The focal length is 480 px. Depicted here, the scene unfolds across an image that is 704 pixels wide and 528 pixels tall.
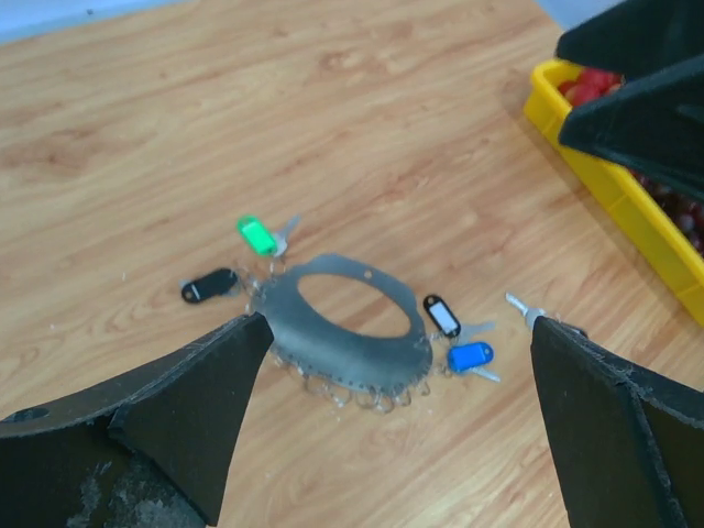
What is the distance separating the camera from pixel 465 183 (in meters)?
0.53

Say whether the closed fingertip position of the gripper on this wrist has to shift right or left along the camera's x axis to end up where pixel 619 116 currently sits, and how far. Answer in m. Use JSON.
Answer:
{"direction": "right", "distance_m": 0.075}

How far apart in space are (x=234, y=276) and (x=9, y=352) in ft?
0.58

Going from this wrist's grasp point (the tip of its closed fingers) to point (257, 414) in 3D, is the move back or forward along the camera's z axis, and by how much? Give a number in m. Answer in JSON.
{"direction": "forward", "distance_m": 0.249}

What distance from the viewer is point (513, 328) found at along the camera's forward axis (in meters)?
0.47

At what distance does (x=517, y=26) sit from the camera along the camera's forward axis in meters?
0.67

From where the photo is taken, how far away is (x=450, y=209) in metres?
0.51

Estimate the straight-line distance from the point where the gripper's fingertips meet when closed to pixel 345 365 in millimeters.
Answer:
284

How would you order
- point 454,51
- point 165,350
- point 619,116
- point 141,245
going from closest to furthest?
point 619,116 → point 165,350 → point 141,245 → point 454,51

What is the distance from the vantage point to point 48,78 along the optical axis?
506 millimetres

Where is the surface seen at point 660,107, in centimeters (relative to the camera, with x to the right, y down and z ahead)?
(9.8, -5.0, 14.1)

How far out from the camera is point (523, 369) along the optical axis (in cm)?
44.8

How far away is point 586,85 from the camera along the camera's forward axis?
539 millimetres

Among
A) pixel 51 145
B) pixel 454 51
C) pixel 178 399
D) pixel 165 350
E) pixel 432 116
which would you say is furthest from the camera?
pixel 454 51

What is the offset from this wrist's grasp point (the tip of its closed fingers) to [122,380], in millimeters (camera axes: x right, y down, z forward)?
(-58, 4, -52)

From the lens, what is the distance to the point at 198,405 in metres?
0.11

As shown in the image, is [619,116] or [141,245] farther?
[141,245]

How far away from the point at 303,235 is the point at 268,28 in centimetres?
28.6

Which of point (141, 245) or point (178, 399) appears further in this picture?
point (141, 245)

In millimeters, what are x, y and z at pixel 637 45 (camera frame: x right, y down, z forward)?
(135, -103, 212)

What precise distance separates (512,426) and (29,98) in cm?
55.9

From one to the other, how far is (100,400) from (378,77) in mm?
561

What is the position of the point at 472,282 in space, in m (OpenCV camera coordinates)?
(0.124, 0.019, 0.480)

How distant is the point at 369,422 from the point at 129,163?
0.33 metres

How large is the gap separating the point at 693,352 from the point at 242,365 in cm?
53.9

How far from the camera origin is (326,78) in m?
0.57

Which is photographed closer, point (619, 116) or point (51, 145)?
point (619, 116)
